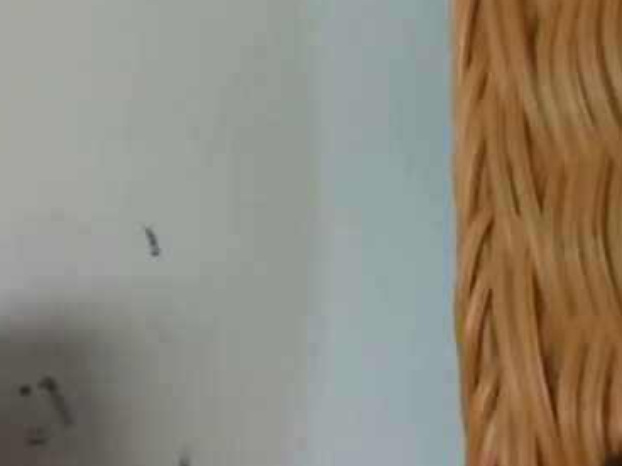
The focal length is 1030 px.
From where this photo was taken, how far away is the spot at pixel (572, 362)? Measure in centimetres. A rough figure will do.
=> approx. 12 centimetres
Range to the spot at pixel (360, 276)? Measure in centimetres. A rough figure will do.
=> approx. 29 centimetres
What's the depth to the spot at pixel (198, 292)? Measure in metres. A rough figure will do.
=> approx. 0.26 metres
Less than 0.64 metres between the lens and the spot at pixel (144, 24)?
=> yes
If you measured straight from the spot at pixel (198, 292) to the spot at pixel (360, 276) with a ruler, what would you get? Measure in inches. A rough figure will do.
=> approx. 2 inches
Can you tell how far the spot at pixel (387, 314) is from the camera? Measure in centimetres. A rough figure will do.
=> approx. 30 centimetres
